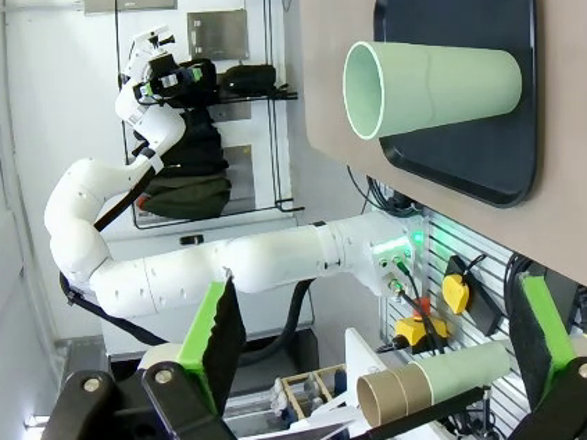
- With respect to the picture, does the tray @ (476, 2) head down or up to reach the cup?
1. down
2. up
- 1
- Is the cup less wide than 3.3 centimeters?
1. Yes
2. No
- 2
